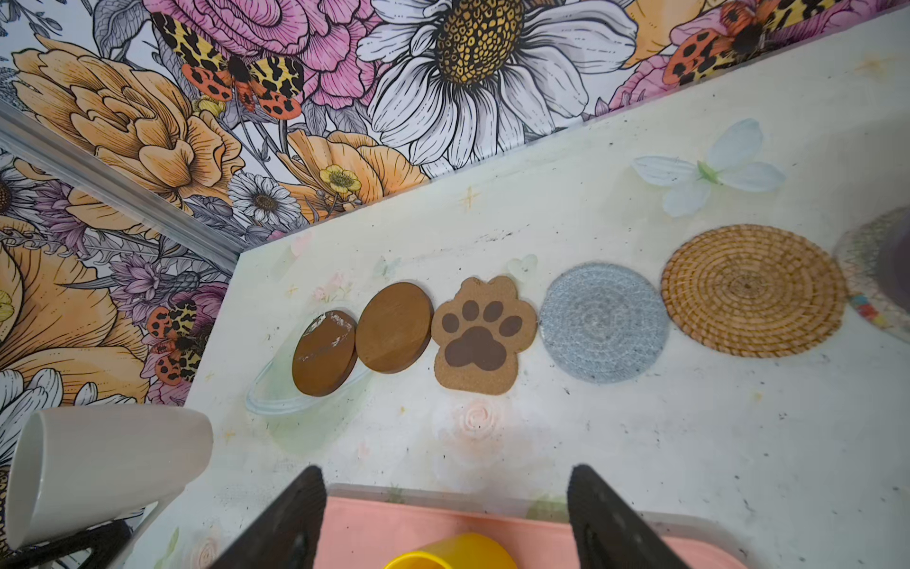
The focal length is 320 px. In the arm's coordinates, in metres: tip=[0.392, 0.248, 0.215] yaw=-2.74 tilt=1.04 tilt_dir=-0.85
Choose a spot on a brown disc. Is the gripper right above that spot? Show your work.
Brown disc: at (393, 334)
Where the gripper would land: (559, 482)
Error right in the image ≈ -0.166 m
Error up in the image ≈ 0.146 m
Image right, in the arm's axes = (cos(yaw), sin(yaw)) = (cos(-2.74), sin(-2.74)) = (-0.920, -0.391)
Image up, in the arm's axes = (-sin(yaw), cos(yaw)) = (0.391, -0.920)
Move = error right × image right + error up × image up = -0.166 × (-0.920, -0.391) + 0.146 × (0.391, -0.920) = (0.210, -0.069) m
New position = tip + move = (0.392, 0.248) + (0.210, -0.069) = (0.602, 0.179) m
Length of the move = √(0.210² + (-0.069)²) = 0.221 m
Lined up (within 0.02 m)? 0.221 ≥ 0.02, so no
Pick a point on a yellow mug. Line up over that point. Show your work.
Yellow mug: at (469, 550)
Where the gripper would land: (559, 482)
Error right in the image ≈ -0.054 m
Error up in the image ≈ -0.037 m
Image right, in the arm's axes = (cos(yaw), sin(yaw)) = (cos(-2.74), sin(-2.74)) = (-0.920, -0.391)
Image up, in the arm's axes = (-sin(yaw), cos(yaw)) = (0.391, -0.920)
Move = error right × image right + error up × image up = -0.054 × (-0.920, -0.391) + (-0.037) × (0.391, -0.920) = (0.035, 0.055) m
New position = tip + move = (0.392, 0.248) + (0.035, 0.055) = (0.427, 0.303) m
Length of the move = √(0.035² + 0.055²) = 0.065 m
Lined up already (within 0.02 m)? 0.065 ≥ 0.02, so no
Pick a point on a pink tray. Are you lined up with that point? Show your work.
Pink tray: at (371, 532)
Where the gripper would land: (559, 482)
Error right in the image ≈ -0.179 m
Error up in the image ≈ -0.039 m
Image right, in the arm's axes = (cos(yaw), sin(yaw)) = (cos(-2.74), sin(-2.74)) = (-0.920, -0.391)
Image up, in the arm's axes = (-sin(yaw), cos(yaw)) = (0.391, -0.920)
Move = error right × image right + error up × image up = -0.179 × (-0.920, -0.391) + (-0.039) × (0.391, -0.920) = (0.149, 0.106) m
New position = tip + move = (0.392, 0.248) + (0.149, 0.106) = (0.541, 0.354) m
Length of the move = √(0.149² + 0.106²) = 0.183 m
Lined up (within 0.02 m)? 0.183 ≥ 0.02, so no
